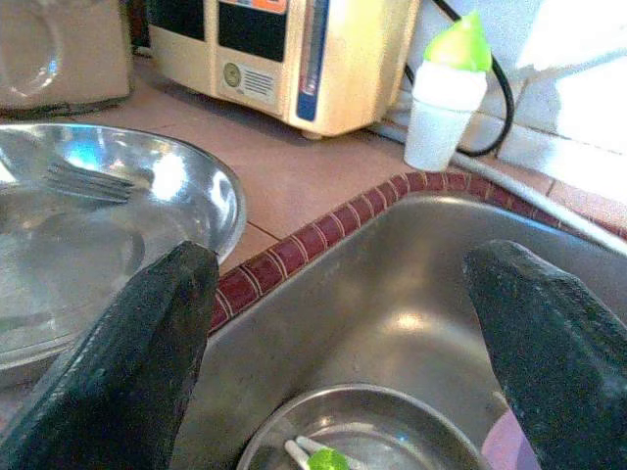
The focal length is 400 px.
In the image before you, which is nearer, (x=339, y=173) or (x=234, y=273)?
(x=234, y=273)

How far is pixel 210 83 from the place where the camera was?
34.5 cm

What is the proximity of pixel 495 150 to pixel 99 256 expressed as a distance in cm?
33.3

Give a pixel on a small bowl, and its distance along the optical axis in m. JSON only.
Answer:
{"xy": [363, 446], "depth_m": 0.263}

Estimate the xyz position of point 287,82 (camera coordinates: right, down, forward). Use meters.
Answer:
(-0.019, -0.113, 0.300)

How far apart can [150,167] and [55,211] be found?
53 millimetres

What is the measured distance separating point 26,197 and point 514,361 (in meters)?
0.24

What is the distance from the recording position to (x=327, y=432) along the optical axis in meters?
0.27

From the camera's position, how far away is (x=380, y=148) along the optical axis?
1.168ft

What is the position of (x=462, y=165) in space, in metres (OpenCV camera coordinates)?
(0.128, -0.055, 0.335)

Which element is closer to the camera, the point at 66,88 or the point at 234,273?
the point at 234,273

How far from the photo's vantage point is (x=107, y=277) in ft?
0.58

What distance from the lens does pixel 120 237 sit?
202mm

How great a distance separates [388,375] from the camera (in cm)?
31.4

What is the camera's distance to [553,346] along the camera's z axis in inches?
2.70

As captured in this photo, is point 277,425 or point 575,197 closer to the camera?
point 277,425

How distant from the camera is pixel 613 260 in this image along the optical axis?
0.890 feet
